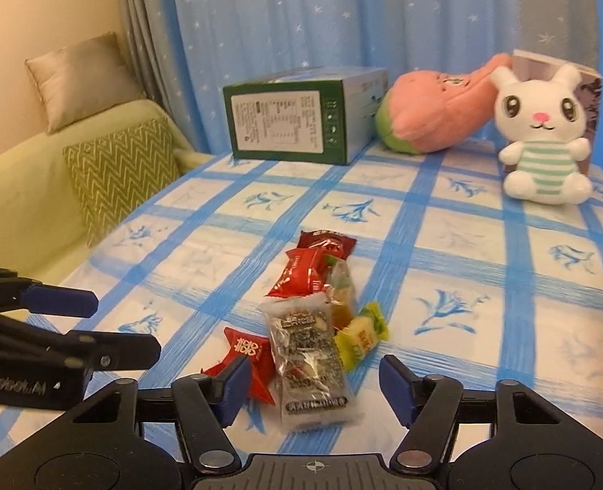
Input: Need depth of the yellow-green candy at column 361, row 336 from the camera.
Output: 8.3 inches
Input: Please tell me whether the surface at column 147, row 38 or the surface at column 470, row 13 is farther from the camera.
Output: the surface at column 147, row 38
Input: What's the length of the vector from the yellow-green candy at column 361, row 336 to the surface at column 470, row 13?
Output: 28.8 inches
Input: Which one's nearer, the surface at column 266, row 22 or the surface at column 228, row 240?
Output: the surface at column 228, row 240
Input: So how far is the surface at column 527, row 294 from the surface at column 266, row 22?
Output: 39.0 inches
Input: Which one is deeper in the image, the surface at column 222, row 71 or the surface at column 310, row 206?
Output: the surface at column 222, row 71
Input: depth from camera for the surface at column 527, row 294
Output: 9.5 inches
